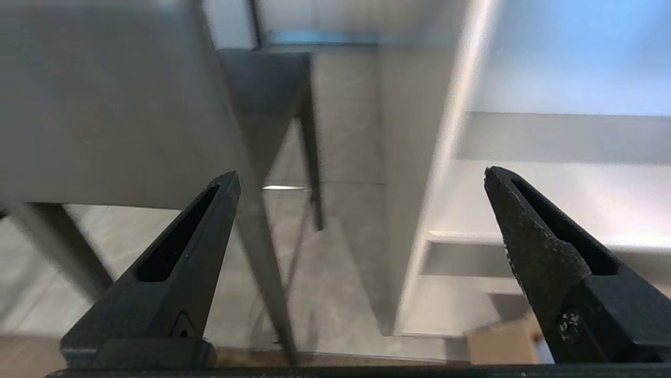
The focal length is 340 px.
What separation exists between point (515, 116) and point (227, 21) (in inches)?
68.66

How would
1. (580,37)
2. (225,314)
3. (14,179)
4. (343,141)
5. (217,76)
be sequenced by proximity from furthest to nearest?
1. (343,141)
2. (225,314)
3. (580,37)
4. (14,179)
5. (217,76)

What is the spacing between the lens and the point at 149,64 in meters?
0.29

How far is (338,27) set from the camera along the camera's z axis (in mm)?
1936

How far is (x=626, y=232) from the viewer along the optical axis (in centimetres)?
46.8

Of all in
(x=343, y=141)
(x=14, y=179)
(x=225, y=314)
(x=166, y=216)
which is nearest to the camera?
(x=14, y=179)

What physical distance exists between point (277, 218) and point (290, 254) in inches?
5.94

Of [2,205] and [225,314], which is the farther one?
[225,314]

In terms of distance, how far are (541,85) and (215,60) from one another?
24.34 inches

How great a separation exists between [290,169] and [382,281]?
55.8cm

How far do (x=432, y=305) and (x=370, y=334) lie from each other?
0.18 m

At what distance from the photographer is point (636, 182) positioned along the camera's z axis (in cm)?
53.4

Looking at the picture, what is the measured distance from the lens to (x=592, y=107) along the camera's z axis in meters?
0.67

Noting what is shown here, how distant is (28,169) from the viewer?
0.39 meters

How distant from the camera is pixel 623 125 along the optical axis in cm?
64.7

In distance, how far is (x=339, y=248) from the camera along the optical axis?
3.279 feet

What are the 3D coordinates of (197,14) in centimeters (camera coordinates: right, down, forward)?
(-11.2, -14.1, 26.8)

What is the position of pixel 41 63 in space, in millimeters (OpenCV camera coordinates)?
(-262, -113, 295)

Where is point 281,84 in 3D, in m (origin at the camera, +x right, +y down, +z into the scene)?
(-0.096, -0.185, 0.583)

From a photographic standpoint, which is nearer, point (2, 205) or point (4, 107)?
point (4, 107)

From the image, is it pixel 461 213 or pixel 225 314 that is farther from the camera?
pixel 225 314

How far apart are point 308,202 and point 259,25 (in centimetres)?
132.9

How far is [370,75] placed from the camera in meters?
1.74
